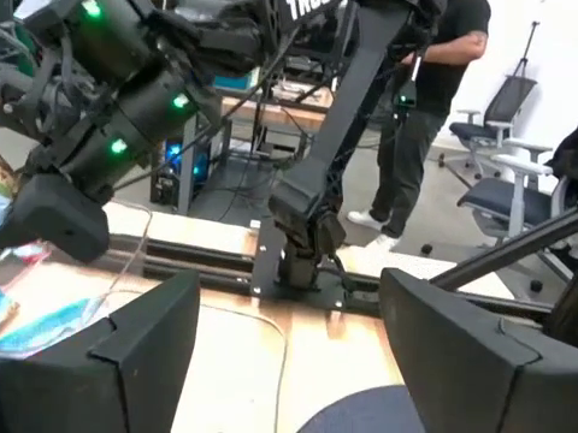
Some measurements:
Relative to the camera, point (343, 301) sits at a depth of 51 cm.
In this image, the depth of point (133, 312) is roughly 8 cm.
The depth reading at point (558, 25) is 346 cm.
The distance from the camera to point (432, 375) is 8 cm.
